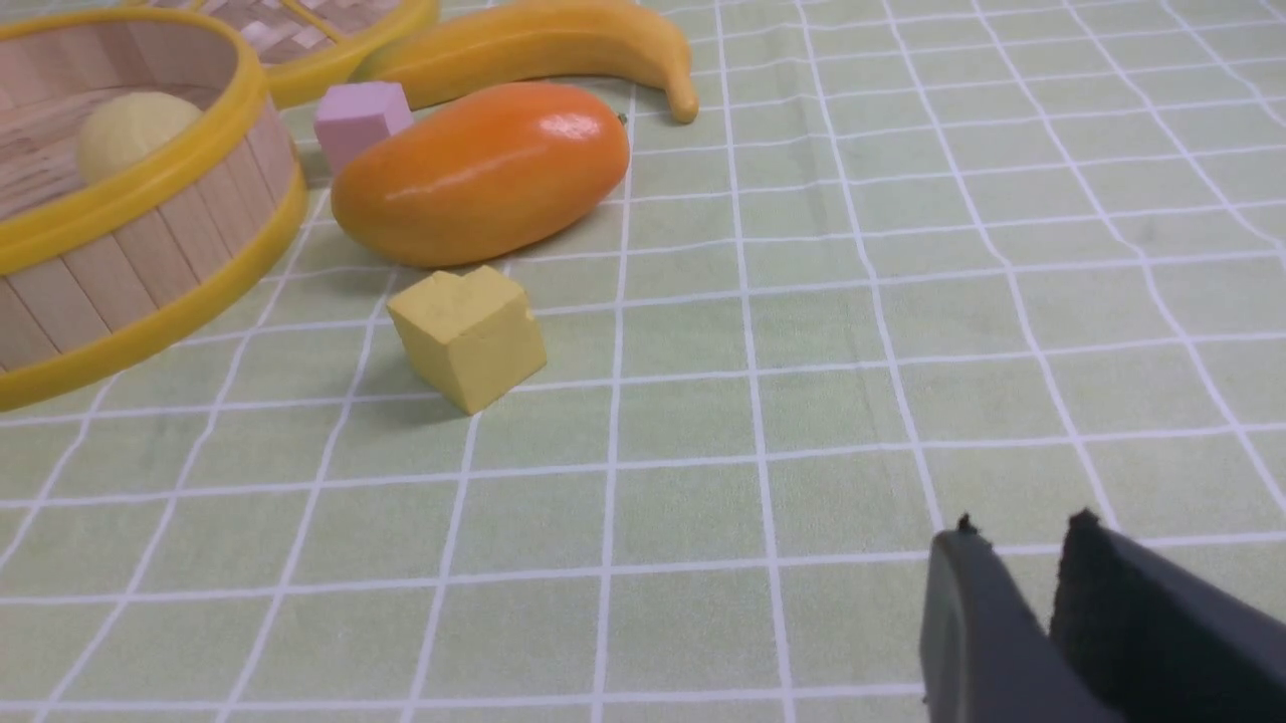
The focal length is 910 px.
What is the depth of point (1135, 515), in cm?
26.4
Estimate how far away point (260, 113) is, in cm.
39.3
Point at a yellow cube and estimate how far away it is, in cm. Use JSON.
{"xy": [466, 324], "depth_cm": 30.5}
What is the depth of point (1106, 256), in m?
0.349
